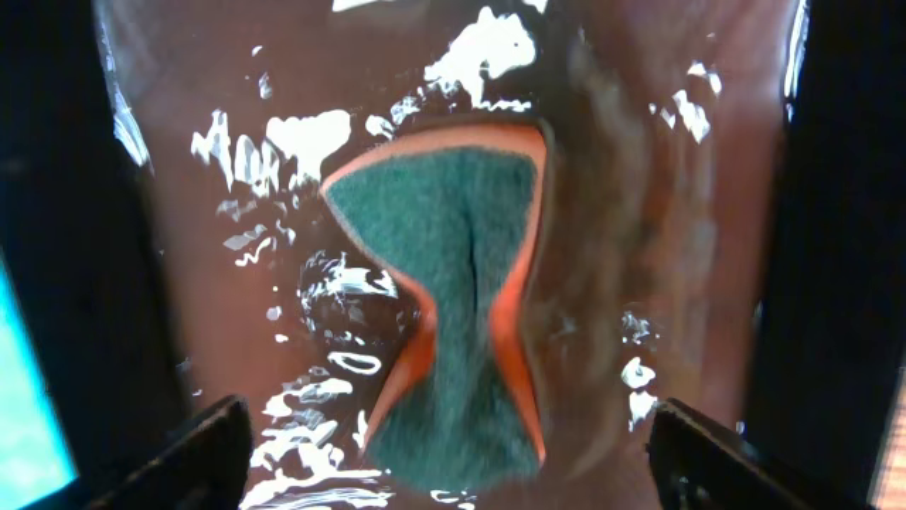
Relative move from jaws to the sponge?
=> 3 millimetres to the left, 41 millimetres up and 18 millimetres forward
